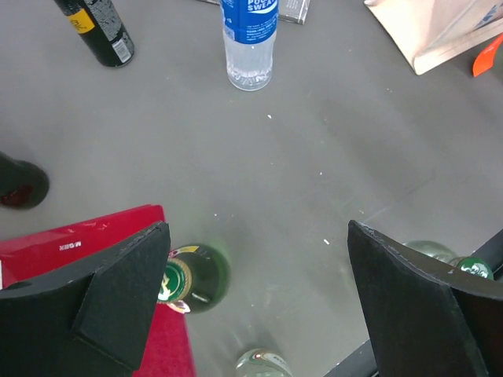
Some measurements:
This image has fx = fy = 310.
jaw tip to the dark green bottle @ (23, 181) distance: 33.9 centimetres
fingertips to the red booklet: 35.0 centimetres
